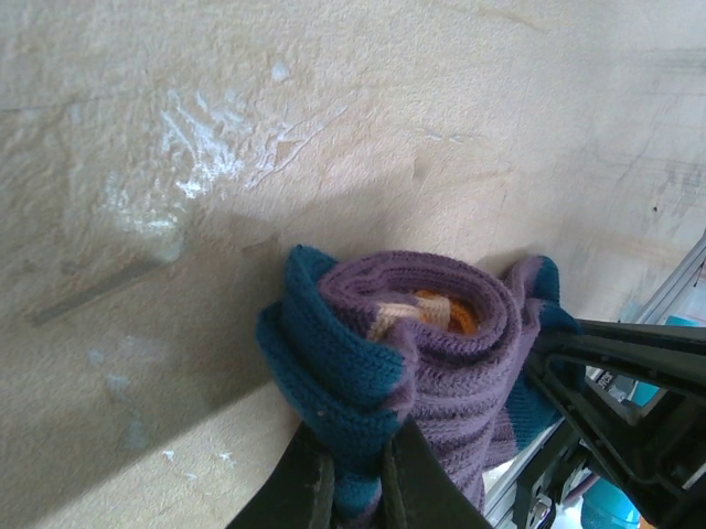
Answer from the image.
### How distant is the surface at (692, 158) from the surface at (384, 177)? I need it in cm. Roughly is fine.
Estimated: 32cm.

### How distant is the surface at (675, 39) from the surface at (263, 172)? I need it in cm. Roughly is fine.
Estimated: 23cm.

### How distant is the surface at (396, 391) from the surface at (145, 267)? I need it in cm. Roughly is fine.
Estimated: 5cm.

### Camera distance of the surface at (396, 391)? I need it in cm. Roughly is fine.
Estimated at 7cm.

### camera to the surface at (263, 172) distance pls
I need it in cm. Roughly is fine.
Somewhere near 8cm.

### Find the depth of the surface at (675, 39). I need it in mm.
I'd say 208mm.

